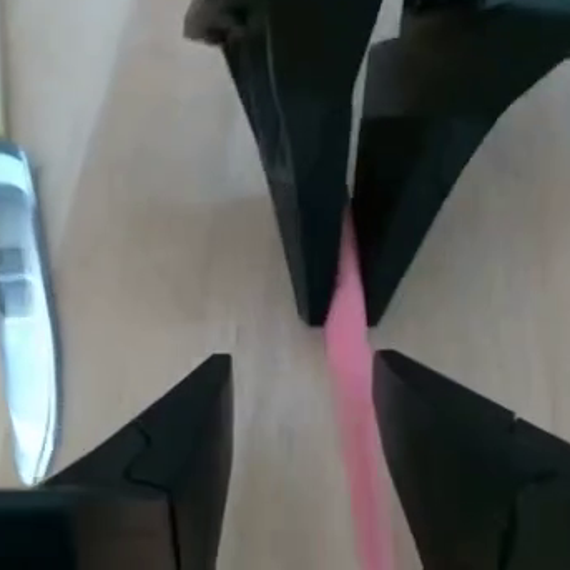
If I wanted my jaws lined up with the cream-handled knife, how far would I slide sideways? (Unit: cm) left by 7.9
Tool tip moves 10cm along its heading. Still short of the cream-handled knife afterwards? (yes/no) no
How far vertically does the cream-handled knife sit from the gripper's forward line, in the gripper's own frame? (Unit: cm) up by 1.2
